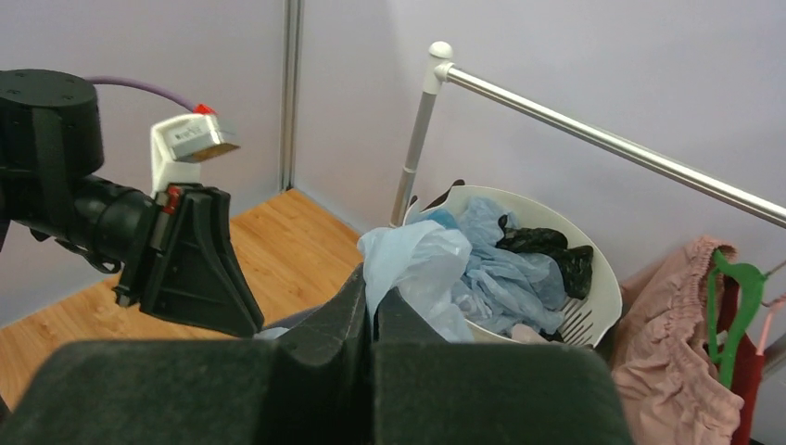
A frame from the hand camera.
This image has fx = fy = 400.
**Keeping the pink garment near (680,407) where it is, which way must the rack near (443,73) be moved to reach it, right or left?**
right

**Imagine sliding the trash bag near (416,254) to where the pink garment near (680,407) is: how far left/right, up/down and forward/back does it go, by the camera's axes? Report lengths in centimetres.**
right by 28.0, then down by 17.5, then forward by 26.5

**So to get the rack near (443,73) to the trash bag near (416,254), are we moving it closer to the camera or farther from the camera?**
closer

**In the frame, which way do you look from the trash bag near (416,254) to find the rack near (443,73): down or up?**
up

